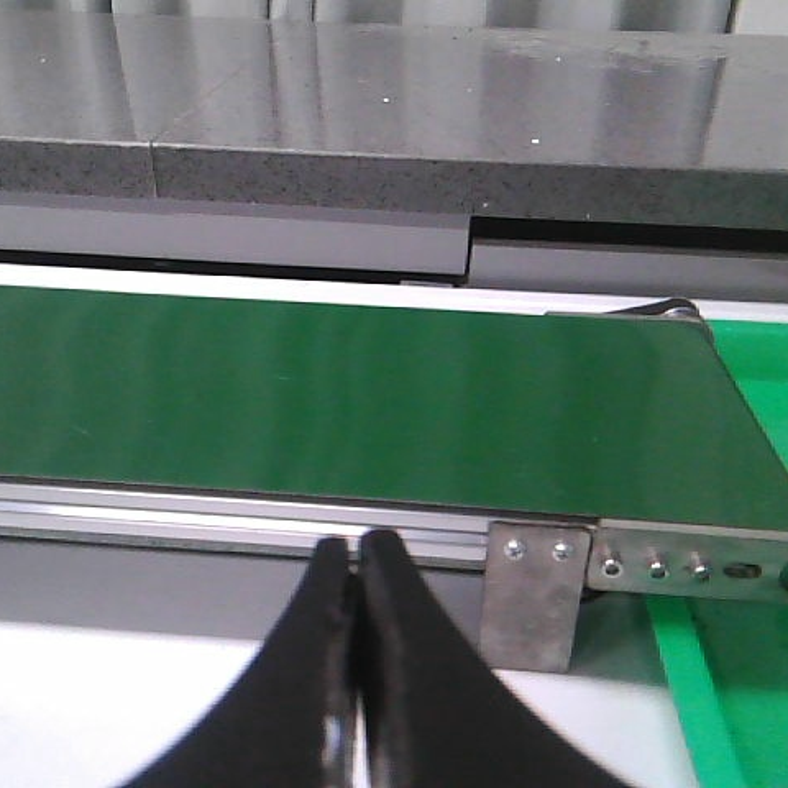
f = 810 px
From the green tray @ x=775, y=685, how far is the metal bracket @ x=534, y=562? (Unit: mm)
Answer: Between the green tray @ x=775, y=685 and the metal bracket @ x=534, y=562, the distance is 106 millimetres.
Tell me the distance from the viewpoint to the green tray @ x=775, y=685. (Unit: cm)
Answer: The depth of the green tray @ x=775, y=685 is 29.9 centimetres.
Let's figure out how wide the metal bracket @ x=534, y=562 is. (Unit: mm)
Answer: The width of the metal bracket @ x=534, y=562 is 33 millimetres.
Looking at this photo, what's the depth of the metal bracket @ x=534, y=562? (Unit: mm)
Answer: The metal bracket @ x=534, y=562 is at a depth of 279 millimetres.
